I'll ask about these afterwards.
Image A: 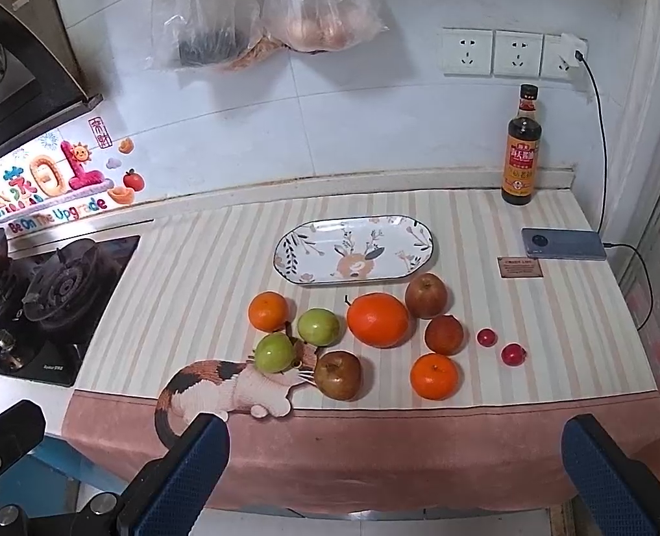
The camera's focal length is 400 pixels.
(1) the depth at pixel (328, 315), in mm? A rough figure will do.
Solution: It's roughly 572 mm from the lens.
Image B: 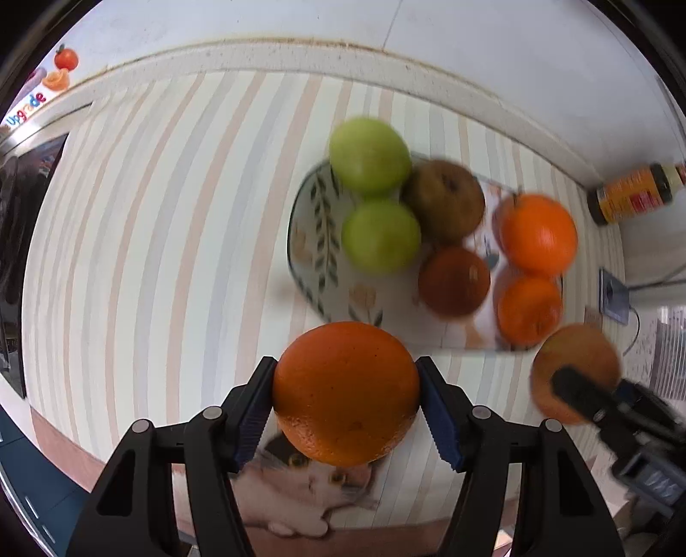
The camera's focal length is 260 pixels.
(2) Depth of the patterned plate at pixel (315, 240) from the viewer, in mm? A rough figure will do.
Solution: It's about 186 mm away.
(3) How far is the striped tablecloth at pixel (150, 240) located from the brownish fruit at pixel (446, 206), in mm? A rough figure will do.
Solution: I get 236 mm.
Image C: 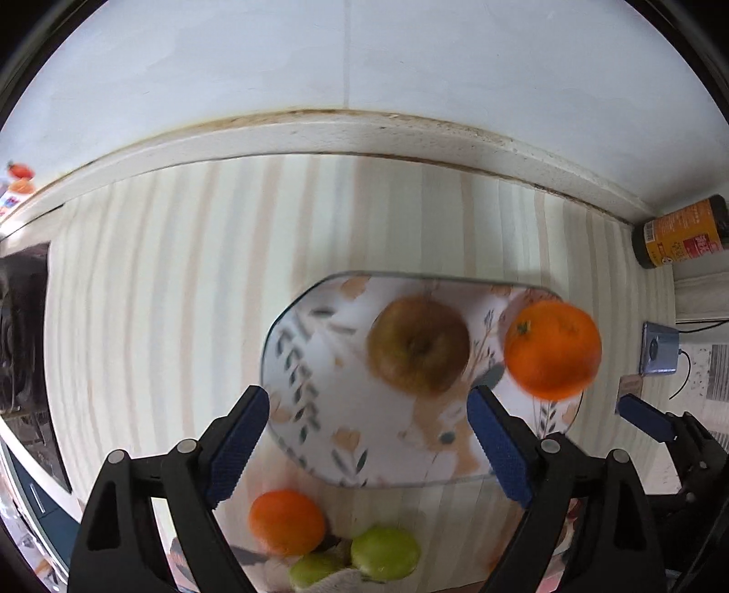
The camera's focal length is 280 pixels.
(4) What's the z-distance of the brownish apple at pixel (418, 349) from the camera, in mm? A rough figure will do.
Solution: Its depth is about 150 mm.
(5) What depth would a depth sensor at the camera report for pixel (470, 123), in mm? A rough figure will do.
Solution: Pixel (470, 123) sits about 179 mm away.
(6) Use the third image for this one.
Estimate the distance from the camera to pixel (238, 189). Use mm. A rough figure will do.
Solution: Maybe 212 mm.
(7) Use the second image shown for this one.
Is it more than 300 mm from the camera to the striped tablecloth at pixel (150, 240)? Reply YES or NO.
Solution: NO.
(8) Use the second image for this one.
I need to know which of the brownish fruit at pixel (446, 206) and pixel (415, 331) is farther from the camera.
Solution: Pixel (415, 331) is the more distant one.
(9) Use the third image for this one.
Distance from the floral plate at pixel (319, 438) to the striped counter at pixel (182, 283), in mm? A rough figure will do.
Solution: Straight line: 173 mm.
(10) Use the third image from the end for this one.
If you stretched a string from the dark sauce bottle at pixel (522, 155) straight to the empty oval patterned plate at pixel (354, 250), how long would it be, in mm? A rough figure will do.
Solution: About 351 mm, straight-line.
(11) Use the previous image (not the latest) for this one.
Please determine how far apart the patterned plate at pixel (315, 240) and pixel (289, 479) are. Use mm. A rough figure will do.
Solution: Close to 201 mm.
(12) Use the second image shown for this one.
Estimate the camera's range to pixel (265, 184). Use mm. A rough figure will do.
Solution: Maybe 199 mm.
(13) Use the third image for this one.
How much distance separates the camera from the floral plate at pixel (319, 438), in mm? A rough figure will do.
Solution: 191 mm from the camera.
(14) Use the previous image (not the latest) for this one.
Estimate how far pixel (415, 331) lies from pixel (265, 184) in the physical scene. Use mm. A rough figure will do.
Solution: My estimate is 170 mm.
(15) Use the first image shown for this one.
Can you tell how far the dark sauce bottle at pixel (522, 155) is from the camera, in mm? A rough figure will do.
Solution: Looks like 644 mm.
